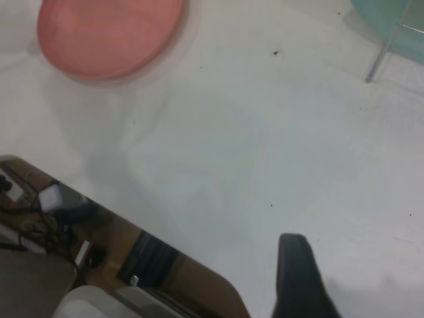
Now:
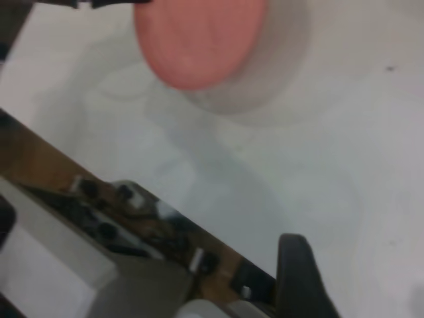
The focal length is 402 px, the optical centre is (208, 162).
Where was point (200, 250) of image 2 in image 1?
[87, 243]
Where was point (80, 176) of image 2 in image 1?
out of view
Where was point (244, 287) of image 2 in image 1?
[133, 277]
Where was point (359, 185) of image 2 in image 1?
[243, 157]
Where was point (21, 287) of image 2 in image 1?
out of view
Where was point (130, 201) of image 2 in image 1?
[7, 193]
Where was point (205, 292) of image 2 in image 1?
[92, 285]
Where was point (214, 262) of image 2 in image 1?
[102, 254]
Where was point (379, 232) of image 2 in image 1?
[259, 197]
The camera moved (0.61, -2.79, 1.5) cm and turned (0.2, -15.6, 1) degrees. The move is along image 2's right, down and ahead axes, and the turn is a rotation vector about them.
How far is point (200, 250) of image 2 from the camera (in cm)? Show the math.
Match in image 1: (87, 243)
Lens distortion: small
Corrected for the turn = (87, 243) rotated by (-0.2, 15.6, -1) degrees = (201, 242)
Disparity in y = 242 - 250 = -8 px, too small to triangulate
Depth by eye ~ 138.3 cm
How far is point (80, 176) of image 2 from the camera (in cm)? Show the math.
Match in image 1: out of view, so can't triangulate
Depth by eye ~ 158.7 cm
